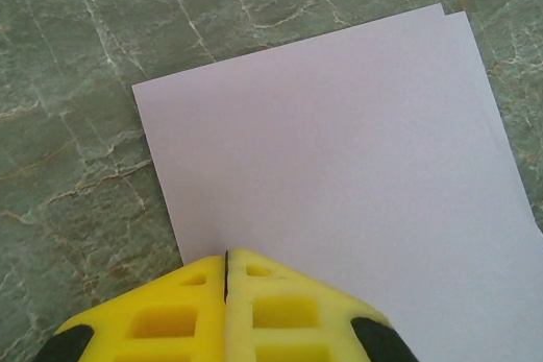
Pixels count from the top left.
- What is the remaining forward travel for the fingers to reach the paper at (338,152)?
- 0.023 metres
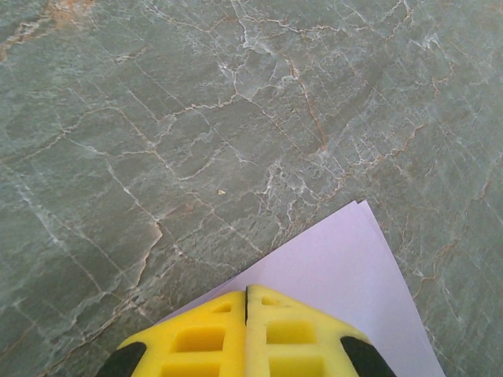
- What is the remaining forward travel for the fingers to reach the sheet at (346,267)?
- 0.025 metres
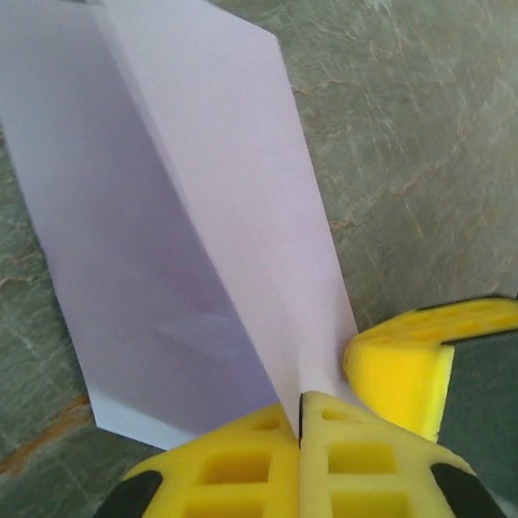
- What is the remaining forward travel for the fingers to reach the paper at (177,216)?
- 0.039 metres
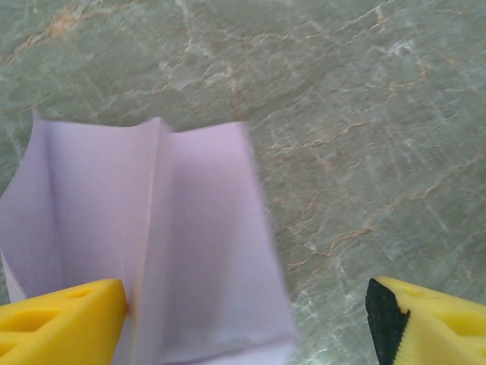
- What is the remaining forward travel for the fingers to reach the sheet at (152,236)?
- 0.043 metres
